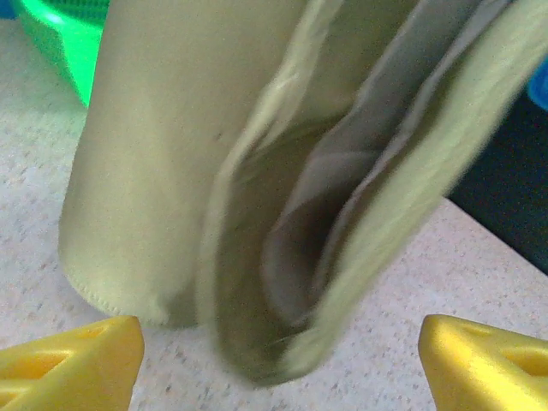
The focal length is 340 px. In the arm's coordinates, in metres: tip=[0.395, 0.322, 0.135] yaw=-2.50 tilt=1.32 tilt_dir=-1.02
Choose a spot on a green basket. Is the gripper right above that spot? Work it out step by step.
Green basket: at (65, 27)
Where the gripper would land: below the image
Offset right in the image ≈ -0.158 m
Offset up in the image ≈ 0.225 m
Image right, in the arm's axes = (cos(yaw), sin(yaw)) = (cos(-2.50), sin(-2.50)) = (-0.801, -0.598)
Image up, in the arm's axes = (-sin(yaw), cos(yaw)) = (0.598, -0.801)
Move = offset right · image right + offset up · image up = -0.158 · (-0.801, -0.598) + 0.225 · (0.598, -0.801) = (0.261, -0.086) m
New position = tip + move = (0.395, 0.322) + (0.261, -0.086) = (0.656, 0.236) m
Distance to move = √(0.261² + (-0.086)²) = 0.275 m
Lined up (within 0.02 m)? 0.275 ≥ 0.02, so no
